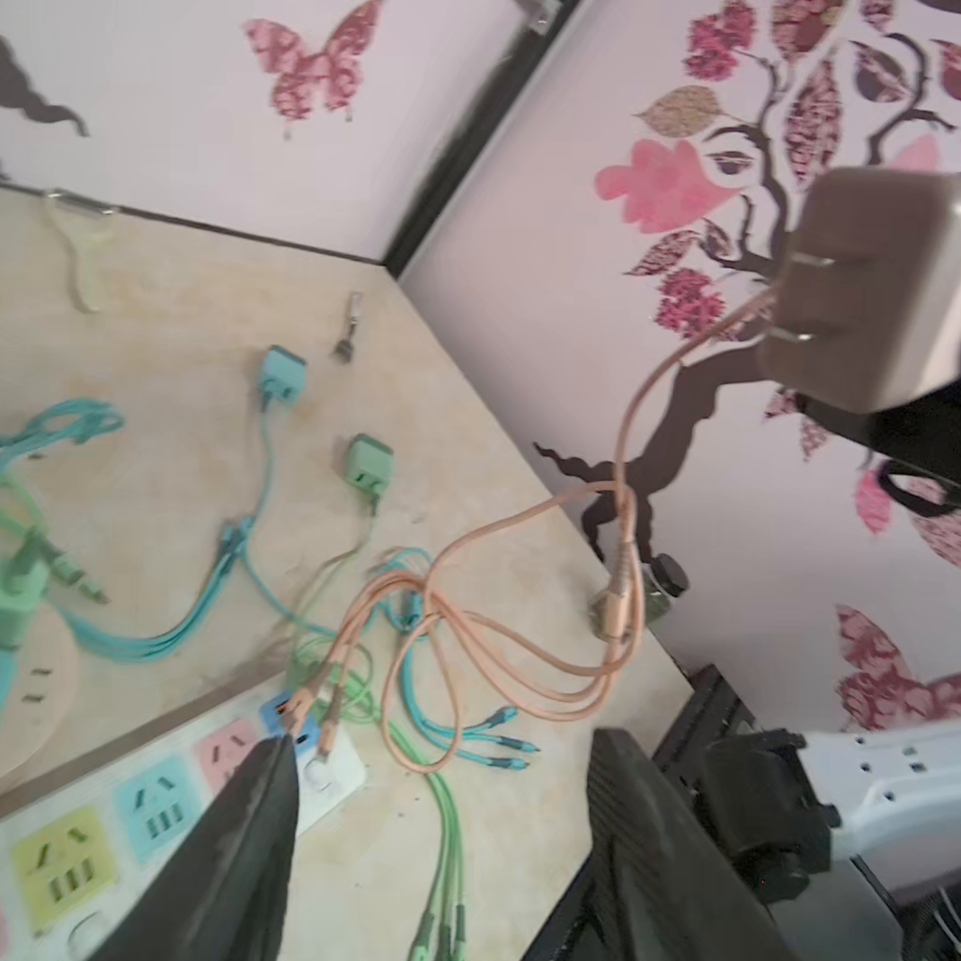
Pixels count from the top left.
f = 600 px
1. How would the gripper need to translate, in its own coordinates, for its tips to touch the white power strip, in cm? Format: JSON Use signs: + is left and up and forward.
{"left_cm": 17, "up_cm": -18, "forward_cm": 8}
